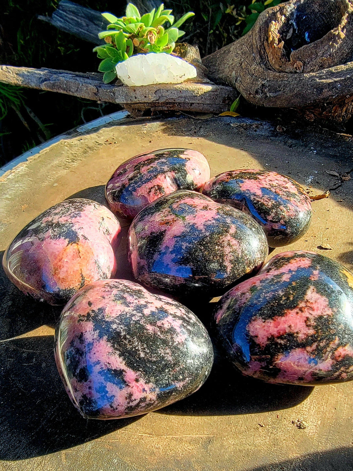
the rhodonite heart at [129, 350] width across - 6.8 cm
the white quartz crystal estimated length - 6.5 cm
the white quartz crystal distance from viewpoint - 44.9 cm
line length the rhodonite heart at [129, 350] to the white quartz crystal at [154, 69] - 28.3 cm
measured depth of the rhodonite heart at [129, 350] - 23.4 cm
